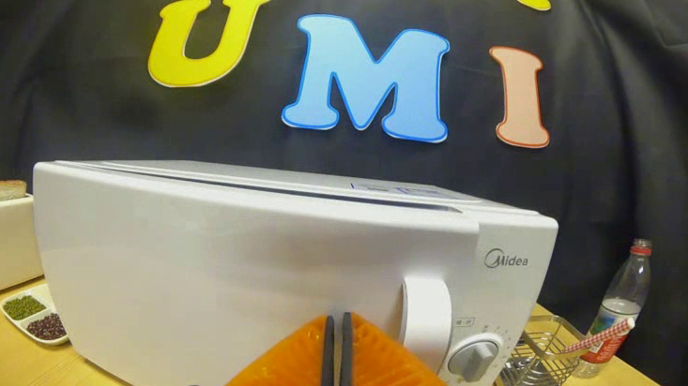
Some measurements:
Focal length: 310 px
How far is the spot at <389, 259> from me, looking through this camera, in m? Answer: The camera is 0.141 m from the spot at <389, 259>.
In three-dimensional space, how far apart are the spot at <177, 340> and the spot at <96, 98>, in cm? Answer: Somewhere around 77.8 cm.
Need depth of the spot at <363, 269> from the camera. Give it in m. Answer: The spot at <363, 269> sits about 0.142 m away.
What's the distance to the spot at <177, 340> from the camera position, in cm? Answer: 15.3 cm.
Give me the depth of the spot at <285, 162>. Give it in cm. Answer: 59.3 cm from the camera.
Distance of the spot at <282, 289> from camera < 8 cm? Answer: No
